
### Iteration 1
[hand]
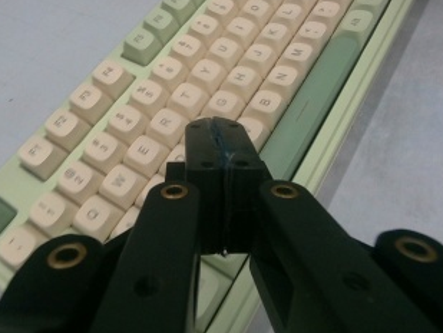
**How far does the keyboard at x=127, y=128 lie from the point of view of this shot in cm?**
15.2 cm


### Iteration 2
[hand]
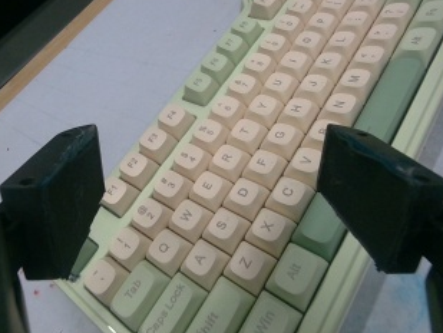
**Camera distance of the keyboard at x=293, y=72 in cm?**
18.8 cm

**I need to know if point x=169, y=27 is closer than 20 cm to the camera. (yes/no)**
no

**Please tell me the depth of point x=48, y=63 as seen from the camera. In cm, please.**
36.1 cm


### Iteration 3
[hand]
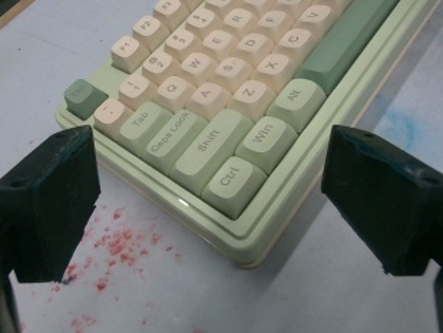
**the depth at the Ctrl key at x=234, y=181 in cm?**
12.2 cm

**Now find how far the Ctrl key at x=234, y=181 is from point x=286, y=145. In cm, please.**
2.7 cm

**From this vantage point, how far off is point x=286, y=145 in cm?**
13.1 cm


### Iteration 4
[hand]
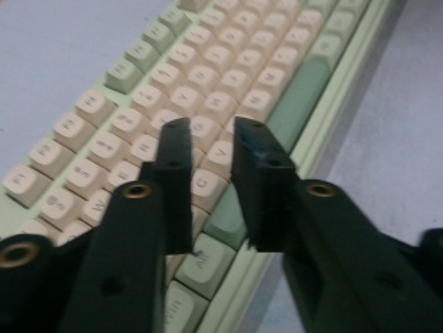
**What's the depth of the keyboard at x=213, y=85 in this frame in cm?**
18.4 cm

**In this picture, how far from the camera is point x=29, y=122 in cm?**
22.5 cm

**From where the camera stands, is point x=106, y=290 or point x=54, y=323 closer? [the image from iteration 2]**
point x=106, y=290

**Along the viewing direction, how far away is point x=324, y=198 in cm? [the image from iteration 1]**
16.1 cm


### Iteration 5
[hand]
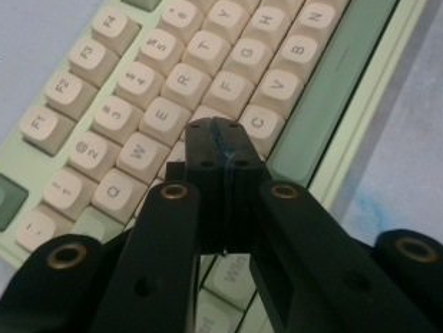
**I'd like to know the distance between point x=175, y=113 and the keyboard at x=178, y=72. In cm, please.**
2.0 cm

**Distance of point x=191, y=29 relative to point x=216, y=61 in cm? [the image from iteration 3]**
2.9 cm


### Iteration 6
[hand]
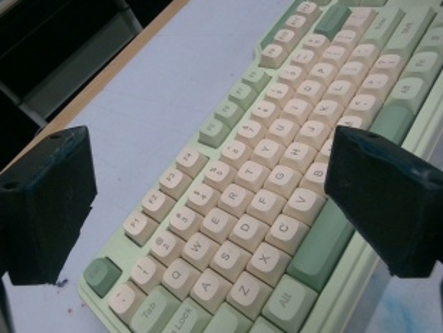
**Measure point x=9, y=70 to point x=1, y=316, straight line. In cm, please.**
166.6 cm

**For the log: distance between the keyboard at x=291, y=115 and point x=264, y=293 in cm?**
11.6 cm

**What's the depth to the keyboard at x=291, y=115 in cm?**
21.3 cm

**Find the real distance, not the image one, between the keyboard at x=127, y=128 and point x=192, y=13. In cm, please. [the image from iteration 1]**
9.3 cm

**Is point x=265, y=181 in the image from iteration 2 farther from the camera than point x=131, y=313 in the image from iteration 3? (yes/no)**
yes

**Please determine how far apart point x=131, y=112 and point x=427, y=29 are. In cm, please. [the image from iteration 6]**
28.2 cm

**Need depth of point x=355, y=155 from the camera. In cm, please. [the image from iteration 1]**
17.1 cm

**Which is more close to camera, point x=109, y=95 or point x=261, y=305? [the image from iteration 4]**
point x=261, y=305

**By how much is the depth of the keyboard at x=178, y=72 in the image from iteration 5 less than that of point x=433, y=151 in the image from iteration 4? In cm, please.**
4.0 cm

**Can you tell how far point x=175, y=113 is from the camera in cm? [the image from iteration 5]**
13.1 cm

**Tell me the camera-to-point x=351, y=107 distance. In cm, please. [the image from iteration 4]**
19.7 cm

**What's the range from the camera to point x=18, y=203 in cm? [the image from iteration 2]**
6.8 cm

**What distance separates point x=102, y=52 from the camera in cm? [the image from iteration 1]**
23.3 cm

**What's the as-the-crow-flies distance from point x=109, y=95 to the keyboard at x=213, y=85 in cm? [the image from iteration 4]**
6.5 cm

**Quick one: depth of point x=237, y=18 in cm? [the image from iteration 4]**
20.7 cm

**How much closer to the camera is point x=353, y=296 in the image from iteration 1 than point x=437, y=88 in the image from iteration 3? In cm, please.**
10.3 cm

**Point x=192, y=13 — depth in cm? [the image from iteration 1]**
19.5 cm

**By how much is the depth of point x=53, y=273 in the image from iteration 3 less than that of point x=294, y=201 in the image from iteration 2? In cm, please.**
7.1 cm

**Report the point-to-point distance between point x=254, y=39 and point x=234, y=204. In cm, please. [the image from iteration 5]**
8.4 cm

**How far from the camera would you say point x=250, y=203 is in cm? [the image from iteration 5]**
8.8 cm

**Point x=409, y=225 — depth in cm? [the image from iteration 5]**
13.7 cm

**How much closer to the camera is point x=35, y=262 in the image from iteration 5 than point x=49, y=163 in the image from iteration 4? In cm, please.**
9.7 cm

